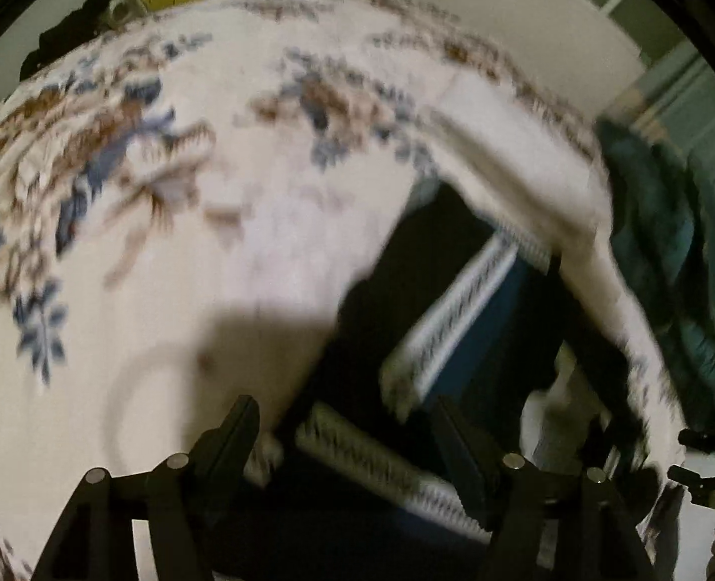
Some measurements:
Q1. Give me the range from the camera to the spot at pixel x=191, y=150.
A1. That's 20 centimetres.

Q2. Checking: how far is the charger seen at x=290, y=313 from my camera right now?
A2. I can't see the charger here.

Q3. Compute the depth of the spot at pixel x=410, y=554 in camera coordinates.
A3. The depth is 13 centimetres.

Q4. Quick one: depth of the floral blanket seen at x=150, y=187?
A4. It's roughly 17 centimetres from the lens.

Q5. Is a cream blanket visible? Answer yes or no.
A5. yes

